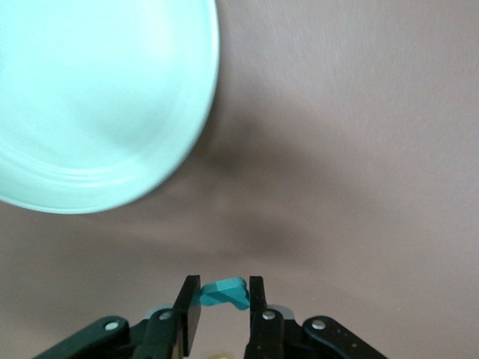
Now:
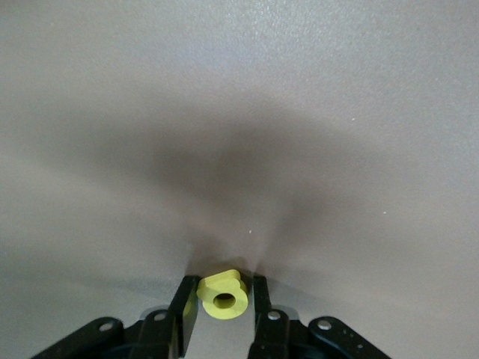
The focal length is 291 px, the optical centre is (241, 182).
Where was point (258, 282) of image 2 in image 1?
on the gripper
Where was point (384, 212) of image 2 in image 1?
hidden
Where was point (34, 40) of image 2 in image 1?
[144, 240]
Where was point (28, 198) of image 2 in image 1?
[120, 308]
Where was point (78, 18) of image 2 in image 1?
[170, 234]
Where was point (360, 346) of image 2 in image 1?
on the gripper
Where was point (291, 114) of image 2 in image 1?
[278, 293]
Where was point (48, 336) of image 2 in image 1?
out of view
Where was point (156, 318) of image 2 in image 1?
on the gripper
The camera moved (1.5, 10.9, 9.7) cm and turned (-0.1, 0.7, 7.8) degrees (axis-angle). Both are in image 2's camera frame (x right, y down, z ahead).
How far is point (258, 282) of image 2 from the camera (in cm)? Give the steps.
Match in image 1: it moves with the camera, so can't triangulate
Estimated depth ≈ 14.9 cm
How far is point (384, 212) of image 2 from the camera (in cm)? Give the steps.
Match in image 1: hidden, so can't triangulate
Estimated depth ≈ 14.0 cm
